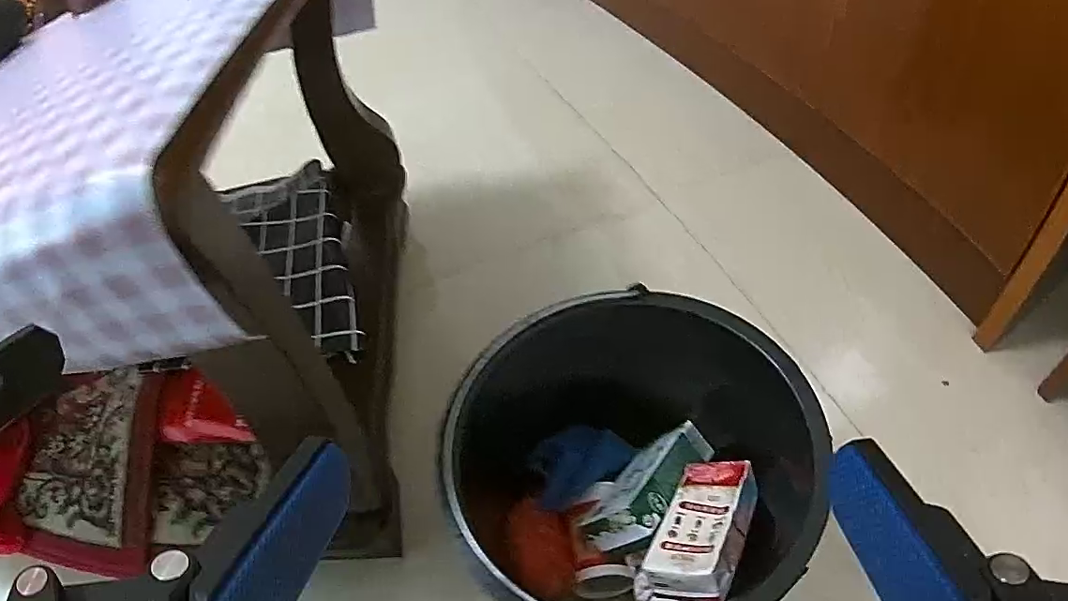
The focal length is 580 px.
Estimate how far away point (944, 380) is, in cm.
61.2
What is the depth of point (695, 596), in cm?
32.6
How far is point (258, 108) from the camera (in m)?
1.050
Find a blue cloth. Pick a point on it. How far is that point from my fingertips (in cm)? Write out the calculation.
Where the fingertips would meet: at (592, 433), depth ≈ 12.9 cm
Blue cloth: at (583, 456), depth ≈ 45.1 cm
Forward = object depth − fingertip depth = 45.1 − 12.9 = 32.2 cm
Right of the fingertips ≈ -0.4 cm
Down from the fingertips ≈ 11.0 cm
Distance = √(forward² + right² + down²) = √(32.2² + (-0.4)² + 11.0²) = 34.0 cm
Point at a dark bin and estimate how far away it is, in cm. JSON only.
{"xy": [636, 363], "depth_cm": 43.8}
